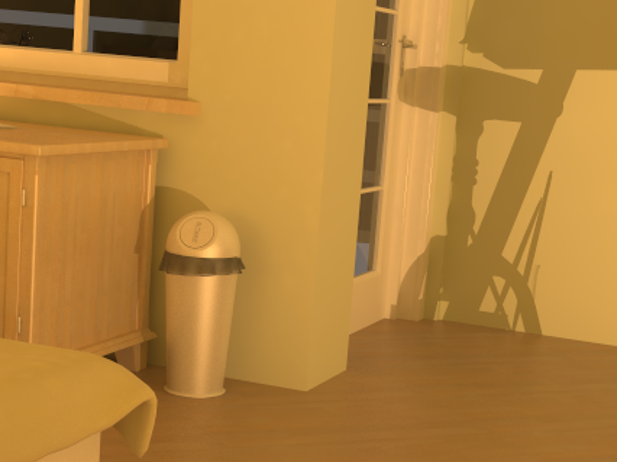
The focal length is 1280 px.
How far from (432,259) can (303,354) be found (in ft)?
4.52

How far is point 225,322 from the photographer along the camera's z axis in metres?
3.75

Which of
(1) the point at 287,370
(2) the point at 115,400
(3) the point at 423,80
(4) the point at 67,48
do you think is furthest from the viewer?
(3) the point at 423,80

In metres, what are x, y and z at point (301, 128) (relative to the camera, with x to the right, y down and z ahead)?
(-0.02, -0.30, 3.83)

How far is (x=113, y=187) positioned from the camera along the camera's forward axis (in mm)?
3782

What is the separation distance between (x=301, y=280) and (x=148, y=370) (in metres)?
0.58

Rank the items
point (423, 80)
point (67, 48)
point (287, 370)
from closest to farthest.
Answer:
point (287, 370)
point (67, 48)
point (423, 80)

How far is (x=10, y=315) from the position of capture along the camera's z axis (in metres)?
3.45

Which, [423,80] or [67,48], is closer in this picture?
[67,48]

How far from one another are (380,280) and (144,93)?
132 centimetres

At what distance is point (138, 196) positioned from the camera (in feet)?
12.9

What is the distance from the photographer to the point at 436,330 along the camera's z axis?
4.96 m

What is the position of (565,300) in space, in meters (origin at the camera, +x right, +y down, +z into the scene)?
(1.01, 0.27, 4.98)

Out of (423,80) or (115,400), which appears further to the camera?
(423,80)

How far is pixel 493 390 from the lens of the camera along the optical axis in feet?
13.4

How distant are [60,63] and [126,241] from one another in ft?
2.43

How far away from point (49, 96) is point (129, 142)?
18.7 inches

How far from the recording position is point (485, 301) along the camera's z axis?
511cm

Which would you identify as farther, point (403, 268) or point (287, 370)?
point (403, 268)

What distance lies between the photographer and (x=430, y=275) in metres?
5.15

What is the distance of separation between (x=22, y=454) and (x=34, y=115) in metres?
2.25

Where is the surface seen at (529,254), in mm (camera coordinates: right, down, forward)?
(870, 91, 5018)

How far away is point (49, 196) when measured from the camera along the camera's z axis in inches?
137
